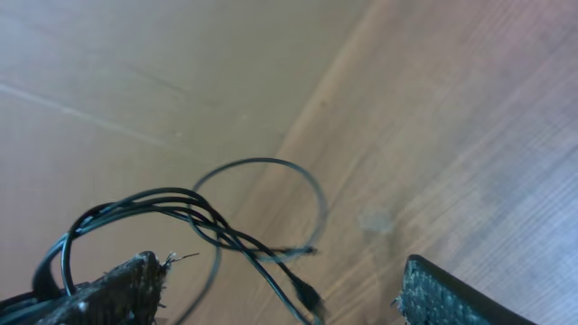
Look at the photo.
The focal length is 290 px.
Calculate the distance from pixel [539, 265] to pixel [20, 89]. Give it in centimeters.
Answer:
80.2 centimeters
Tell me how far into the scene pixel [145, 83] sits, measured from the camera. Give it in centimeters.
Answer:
58.1 centimeters
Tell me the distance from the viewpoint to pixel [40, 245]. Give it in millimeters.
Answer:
763 millimeters
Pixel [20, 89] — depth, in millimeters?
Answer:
549 millimeters
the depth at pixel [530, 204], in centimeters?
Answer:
24.8 centimeters
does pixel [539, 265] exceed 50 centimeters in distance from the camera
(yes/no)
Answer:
no
